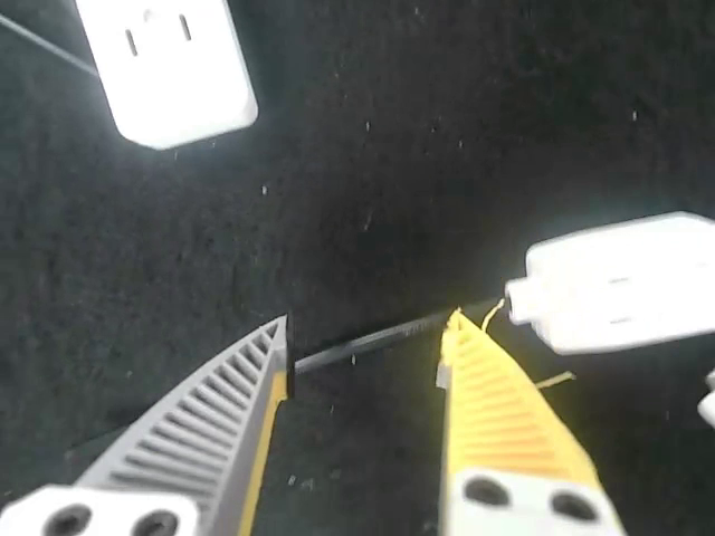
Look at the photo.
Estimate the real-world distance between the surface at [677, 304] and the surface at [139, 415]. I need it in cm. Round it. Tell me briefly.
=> About 15 cm apart.
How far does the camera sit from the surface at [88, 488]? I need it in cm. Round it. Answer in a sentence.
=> It's about 7 cm away.
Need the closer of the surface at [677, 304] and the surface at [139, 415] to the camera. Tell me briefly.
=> Should be the surface at [677, 304].
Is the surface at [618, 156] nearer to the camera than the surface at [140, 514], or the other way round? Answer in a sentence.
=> That's the surface at [140, 514].
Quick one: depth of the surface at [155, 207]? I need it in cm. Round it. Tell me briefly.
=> Around 14 cm.
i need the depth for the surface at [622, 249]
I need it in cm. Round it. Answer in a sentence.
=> It's about 13 cm away.
